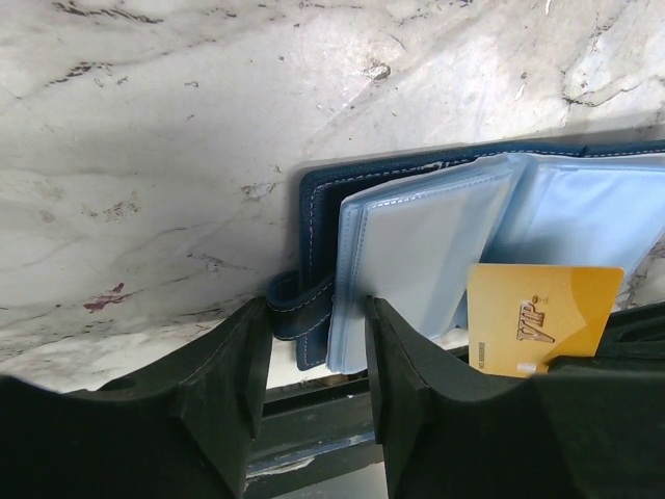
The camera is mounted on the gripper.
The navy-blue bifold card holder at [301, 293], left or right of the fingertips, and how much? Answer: left: 0.5 cm
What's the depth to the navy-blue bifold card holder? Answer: 14.2 cm
